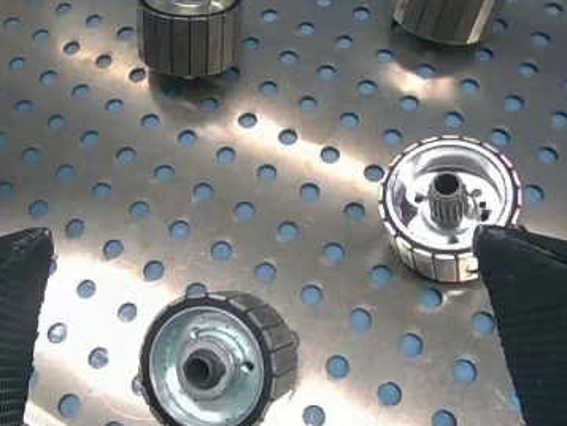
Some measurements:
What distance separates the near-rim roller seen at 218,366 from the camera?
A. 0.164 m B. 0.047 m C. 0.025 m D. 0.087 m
A
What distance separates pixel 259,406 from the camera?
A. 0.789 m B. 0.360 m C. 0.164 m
C
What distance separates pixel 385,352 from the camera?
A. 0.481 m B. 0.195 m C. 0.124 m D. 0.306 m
B
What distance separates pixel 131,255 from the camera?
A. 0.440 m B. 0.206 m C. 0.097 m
B
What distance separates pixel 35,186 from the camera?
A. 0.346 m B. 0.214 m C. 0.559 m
B
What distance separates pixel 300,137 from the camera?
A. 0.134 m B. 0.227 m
B
